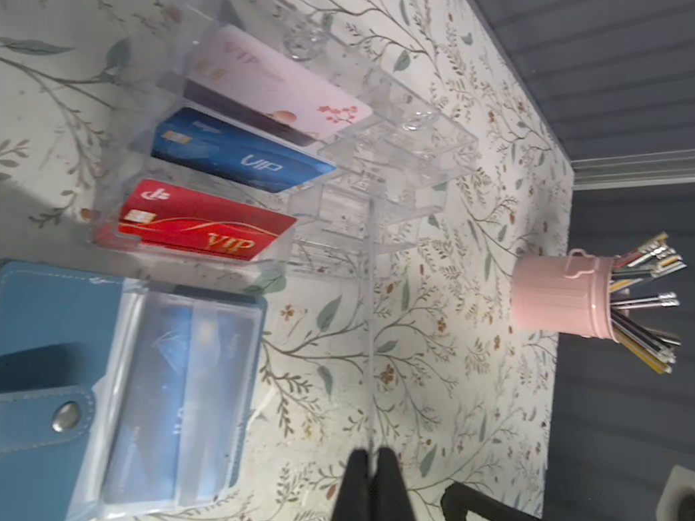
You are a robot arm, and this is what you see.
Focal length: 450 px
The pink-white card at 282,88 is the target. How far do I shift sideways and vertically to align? left by 0.037 metres; up by 0.046 metres
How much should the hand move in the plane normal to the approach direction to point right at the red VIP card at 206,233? left by 0.084 metres; down by 0.025 metres
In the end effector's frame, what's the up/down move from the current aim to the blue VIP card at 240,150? up by 0.019 metres
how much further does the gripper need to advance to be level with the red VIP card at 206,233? 0.149 metres
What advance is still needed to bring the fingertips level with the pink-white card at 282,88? 0.146 metres
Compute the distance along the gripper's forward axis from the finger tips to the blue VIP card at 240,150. 0.144 metres
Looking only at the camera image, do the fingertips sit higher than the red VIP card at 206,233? no
